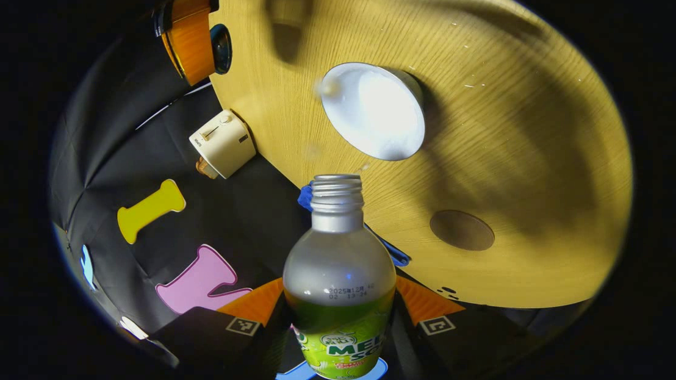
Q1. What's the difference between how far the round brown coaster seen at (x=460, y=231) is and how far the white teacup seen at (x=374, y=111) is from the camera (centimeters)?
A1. Approx. 9.5cm

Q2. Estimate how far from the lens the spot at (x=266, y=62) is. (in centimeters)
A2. Approx. 19.6cm

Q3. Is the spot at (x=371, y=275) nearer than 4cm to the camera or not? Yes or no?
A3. No

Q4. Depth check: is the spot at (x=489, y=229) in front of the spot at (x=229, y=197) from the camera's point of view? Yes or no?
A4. Yes

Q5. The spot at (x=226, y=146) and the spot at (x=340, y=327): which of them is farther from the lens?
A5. The spot at (x=226, y=146)

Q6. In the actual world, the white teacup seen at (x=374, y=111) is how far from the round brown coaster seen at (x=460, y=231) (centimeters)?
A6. Approx. 21.3cm

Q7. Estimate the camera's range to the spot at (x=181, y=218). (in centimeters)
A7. Approx. 42.0cm

